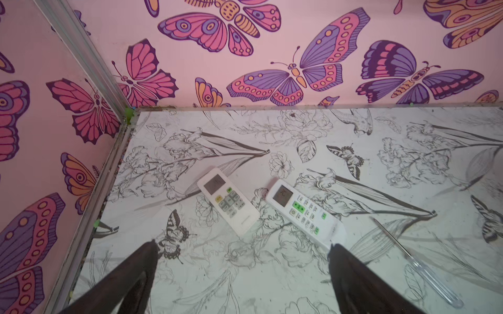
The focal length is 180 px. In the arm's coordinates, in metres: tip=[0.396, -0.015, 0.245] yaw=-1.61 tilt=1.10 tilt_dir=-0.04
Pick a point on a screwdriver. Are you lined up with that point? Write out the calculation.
Screwdriver: at (446, 292)
Going straight down, the gripper lands at: (238, 280)
Error right in the image ≈ 0.328 m
Error up in the image ≈ -0.017 m
Image right, in the arm's axes = (cos(yaw), sin(yaw)) = (cos(-1.61), sin(-1.61)) = (-0.039, -0.999)
Image up, in the arm's axes = (-sin(yaw), cos(yaw)) = (0.999, -0.039)
Move = error right × image right + error up × image up = 0.328 × (-0.039, -0.999) + (-0.017) × (0.999, -0.039) = (-0.030, -0.327) m
New position = tip + move = (0.396, -0.015) + (-0.030, -0.327) = (0.366, -0.342) m
Length of the move = √((-0.030)² + (-0.327)²) = 0.328 m
Lined up (within 0.02 m)? 0.328 ≥ 0.02, so no
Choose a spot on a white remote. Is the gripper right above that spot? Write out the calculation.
White remote: at (234, 207)
Going straight down, the gripper lands at: (238, 280)
Error right in the image ≈ -0.007 m
Error up in the image ≈ 0.105 m
Image right, in the arm's axes = (cos(yaw), sin(yaw)) = (cos(-1.61), sin(-1.61)) = (-0.039, -0.999)
Image up, in the arm's axes = (-sin(yaw), cos(yaw)) = (0.999, -0.039)
Move = error right × image right + error up × image up = -0.007 × (-0.039, -0.999) + 0.105 × (0.999, -0.039) = (0.105, 0.003) m
New position = tip + move = (0.396, -0.015) + (0.105, 0.003) = (0.501, -0.012) m
Length of the move = √(0.105² + 0.003²) = 0.105 m
Lined up (within 0.02 m)? 0.105 ≥ 0.02, so no
